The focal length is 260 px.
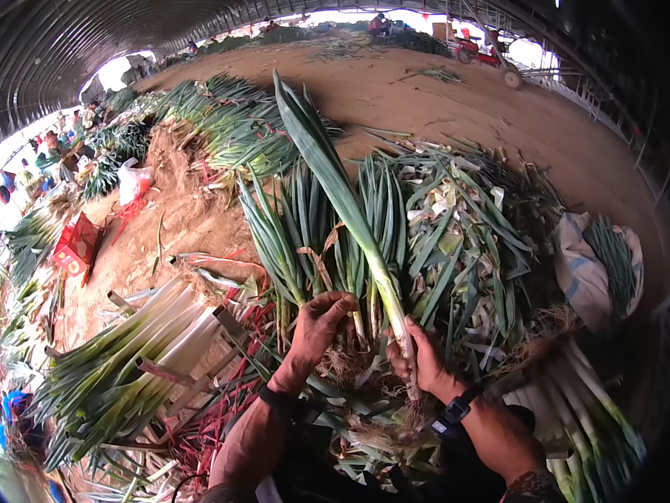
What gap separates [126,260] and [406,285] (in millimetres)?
1537

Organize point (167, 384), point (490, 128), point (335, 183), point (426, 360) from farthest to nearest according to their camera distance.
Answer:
point (490, 128) → point (167, 384) → point (335, 183) → point (426, 360)

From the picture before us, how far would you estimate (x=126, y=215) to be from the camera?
140.9 cm

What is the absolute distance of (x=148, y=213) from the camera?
1417 millimetres

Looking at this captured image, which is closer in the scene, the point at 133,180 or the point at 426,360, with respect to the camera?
the point at 426,360

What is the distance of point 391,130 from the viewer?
176.1cm

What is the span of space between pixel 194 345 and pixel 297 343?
1.411 ft

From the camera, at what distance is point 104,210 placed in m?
1.534

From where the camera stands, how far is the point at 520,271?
2.448ft

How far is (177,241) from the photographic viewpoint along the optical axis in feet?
4.068

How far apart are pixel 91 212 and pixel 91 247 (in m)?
0.606

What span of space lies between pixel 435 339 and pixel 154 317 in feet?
2.977

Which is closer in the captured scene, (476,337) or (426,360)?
(426,360)

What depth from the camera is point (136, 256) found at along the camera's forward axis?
120.1cm

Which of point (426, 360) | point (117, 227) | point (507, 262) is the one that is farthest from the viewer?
point (117, 227)

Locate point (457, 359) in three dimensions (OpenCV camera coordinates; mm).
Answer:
(438, 375, 777)

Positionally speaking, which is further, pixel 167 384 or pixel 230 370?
pixel 230 370

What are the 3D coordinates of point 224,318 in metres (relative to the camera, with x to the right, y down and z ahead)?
(-0.296, 0.183, 0.635)

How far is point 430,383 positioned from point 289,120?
1.834ft

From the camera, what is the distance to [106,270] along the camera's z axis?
1129 mm

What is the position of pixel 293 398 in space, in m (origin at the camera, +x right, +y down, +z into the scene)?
(-0.057, 0.216, 0.329)

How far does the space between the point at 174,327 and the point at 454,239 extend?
941mm

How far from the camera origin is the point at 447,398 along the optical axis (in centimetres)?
33.3
